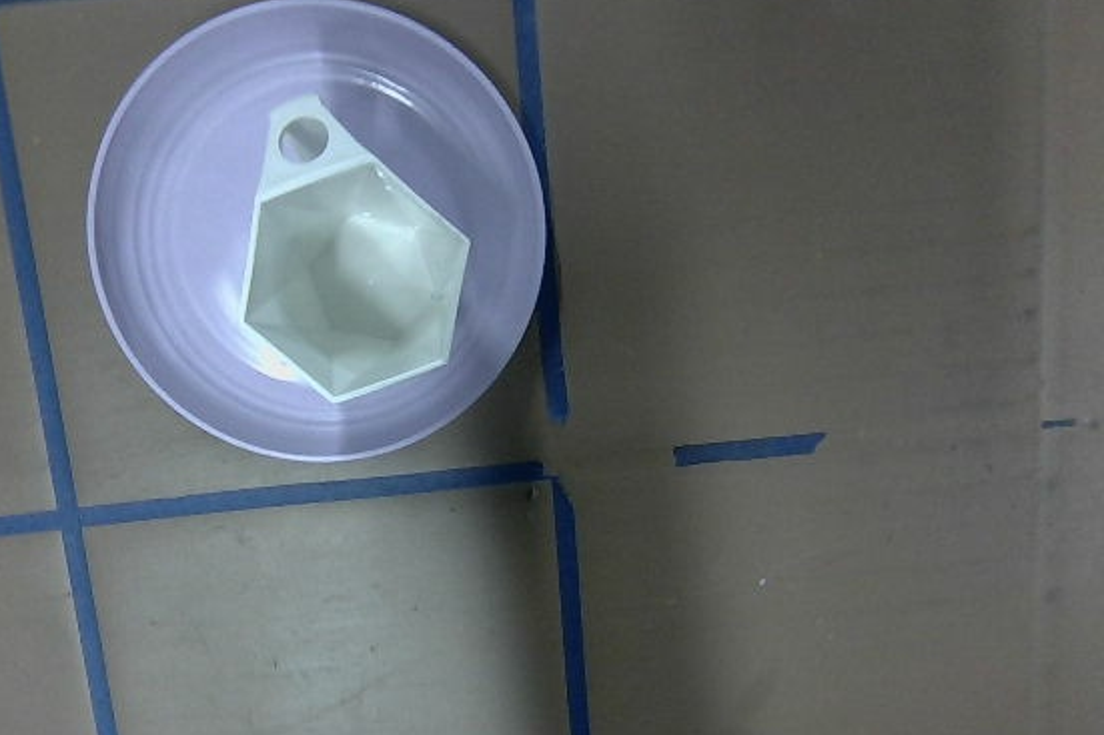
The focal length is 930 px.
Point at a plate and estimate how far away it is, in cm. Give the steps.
Position in the image: (179, 155)
Endpoints: (89, 229), (543, 229)
Span in pixels = 543 - 89 = 454 px
True span ≈ 20.1 cm
Distance = focal length * true span / span in pixels = 930 * 20.1 / 454 = 41.2 cm
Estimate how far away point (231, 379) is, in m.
0.434
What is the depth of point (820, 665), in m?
0.477
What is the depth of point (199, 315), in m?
0.431
